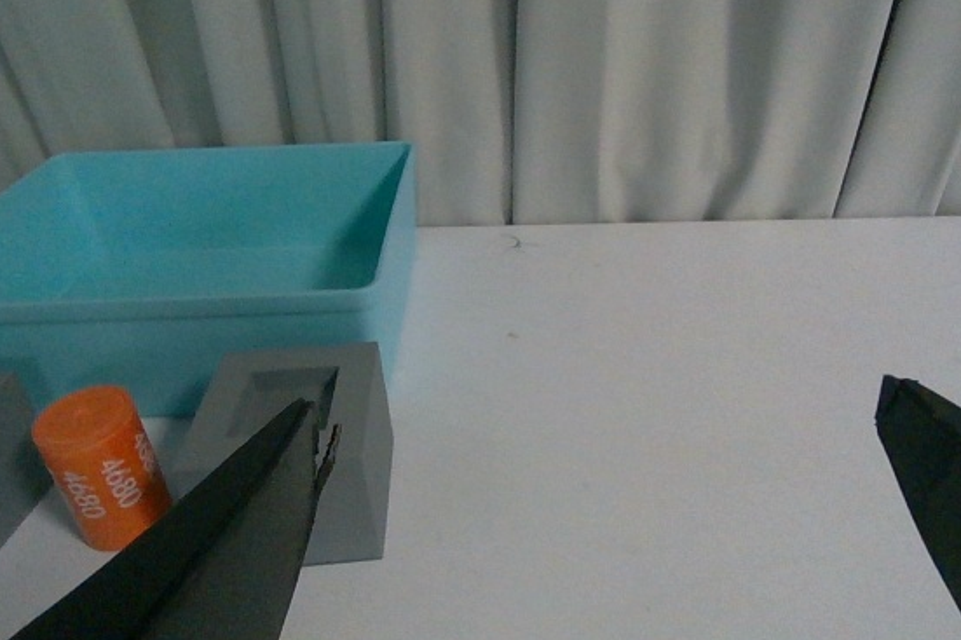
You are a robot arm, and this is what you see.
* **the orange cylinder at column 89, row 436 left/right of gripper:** left
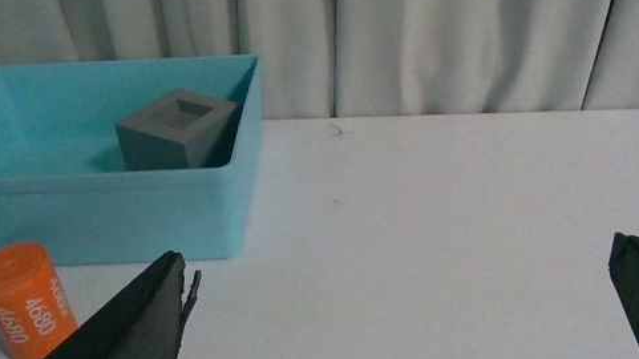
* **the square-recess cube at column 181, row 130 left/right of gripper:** left
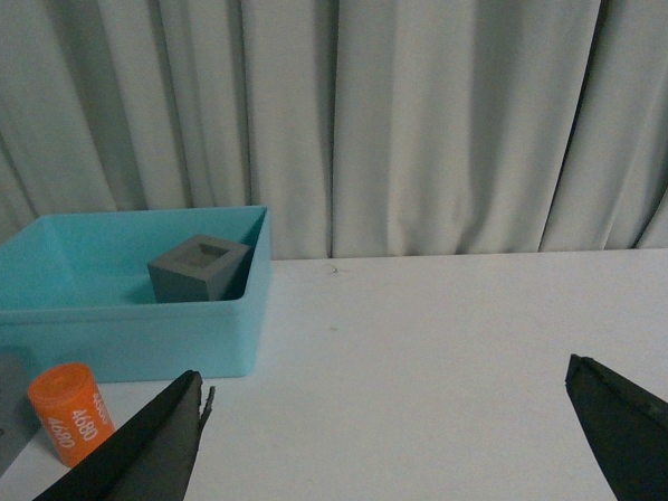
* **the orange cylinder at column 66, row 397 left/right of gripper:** left
